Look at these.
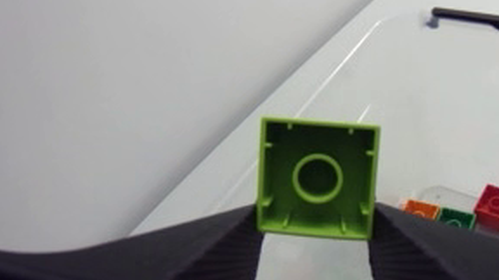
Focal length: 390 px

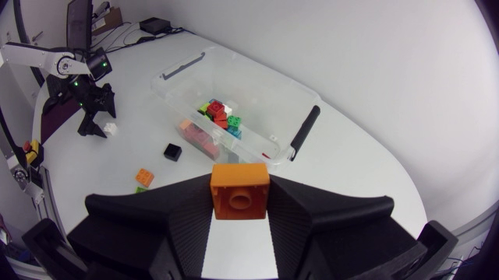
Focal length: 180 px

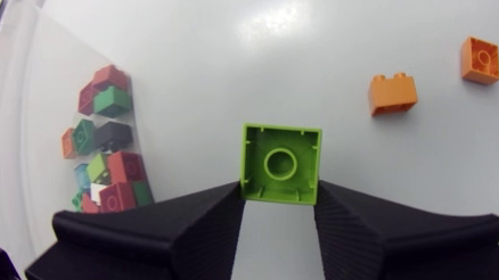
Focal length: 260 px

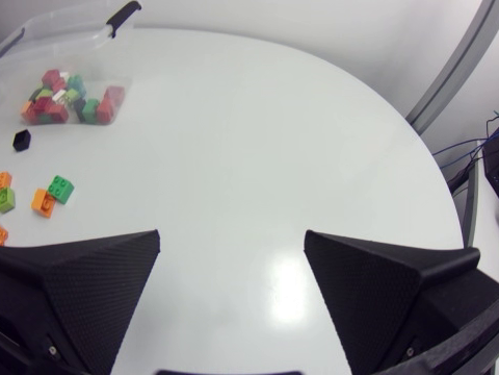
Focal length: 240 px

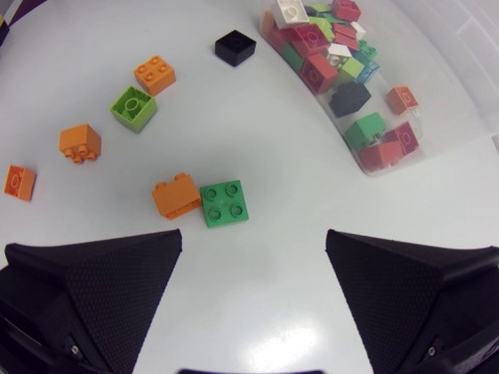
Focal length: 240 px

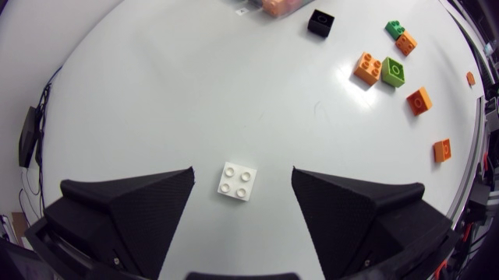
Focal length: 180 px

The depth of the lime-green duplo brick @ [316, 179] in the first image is 11 centimetres.
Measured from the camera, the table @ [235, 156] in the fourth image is 37 centimetres away.
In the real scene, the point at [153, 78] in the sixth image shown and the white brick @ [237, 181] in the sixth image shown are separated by 19 centimetres, point to point.
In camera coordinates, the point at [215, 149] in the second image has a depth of 33 centimetres.
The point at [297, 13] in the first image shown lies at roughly 56 centimetres from the camera.
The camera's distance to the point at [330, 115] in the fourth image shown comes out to 47 centimetres.
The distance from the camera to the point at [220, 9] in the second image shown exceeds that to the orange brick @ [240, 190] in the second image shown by 53 centimetres.
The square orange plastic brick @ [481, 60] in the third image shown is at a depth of 14 centimetres.
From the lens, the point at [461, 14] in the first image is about 22 centimetres away.
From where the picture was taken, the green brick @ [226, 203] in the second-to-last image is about 18 centimetres away.
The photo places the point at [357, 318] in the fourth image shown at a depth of 7 centimetres.
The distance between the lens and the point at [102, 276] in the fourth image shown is 6 centimetres.
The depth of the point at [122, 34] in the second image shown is 87 centimetres.
